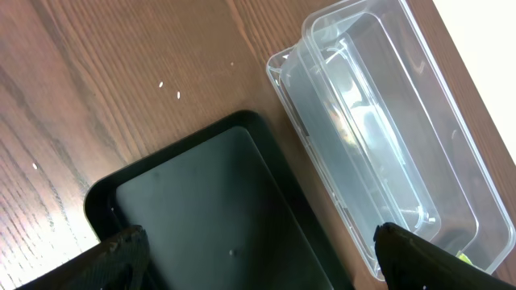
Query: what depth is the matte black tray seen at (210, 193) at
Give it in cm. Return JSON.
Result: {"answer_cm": 29.2}
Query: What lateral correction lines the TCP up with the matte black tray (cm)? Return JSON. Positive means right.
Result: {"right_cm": -5.4}
